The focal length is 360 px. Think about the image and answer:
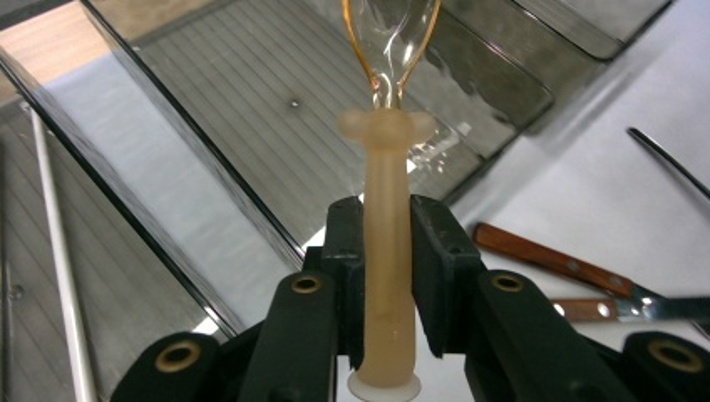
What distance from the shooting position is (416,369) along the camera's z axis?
0.650 ft

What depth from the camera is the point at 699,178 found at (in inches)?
10.51

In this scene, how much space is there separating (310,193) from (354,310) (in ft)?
0.541

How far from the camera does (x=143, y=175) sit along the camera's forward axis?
0.758ft

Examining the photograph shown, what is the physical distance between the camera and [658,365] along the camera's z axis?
0.172ft

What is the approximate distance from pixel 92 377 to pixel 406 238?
0.190 m

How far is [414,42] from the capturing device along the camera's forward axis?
87 millimetres

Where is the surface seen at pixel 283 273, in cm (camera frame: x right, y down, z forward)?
(-4.2, 4.3, 21.4)

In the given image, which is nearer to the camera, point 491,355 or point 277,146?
point 491,355

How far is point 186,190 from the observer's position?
230 millimetres

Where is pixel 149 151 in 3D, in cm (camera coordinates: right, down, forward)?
(-13.5, -3.3, 23.8)

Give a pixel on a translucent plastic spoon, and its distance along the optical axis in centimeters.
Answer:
(385, 191), 8.1 centimeters

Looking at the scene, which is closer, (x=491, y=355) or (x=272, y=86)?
(x=491, y=355)

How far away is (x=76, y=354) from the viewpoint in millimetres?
182

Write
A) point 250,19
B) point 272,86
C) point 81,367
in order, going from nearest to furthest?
point 81,367 → point 272,86 → point 250,19

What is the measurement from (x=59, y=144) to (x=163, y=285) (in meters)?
0.121

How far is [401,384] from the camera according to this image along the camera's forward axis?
0.312 feet

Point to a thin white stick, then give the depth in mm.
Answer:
[57,248], 202 mm

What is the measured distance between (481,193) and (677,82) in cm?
21.9
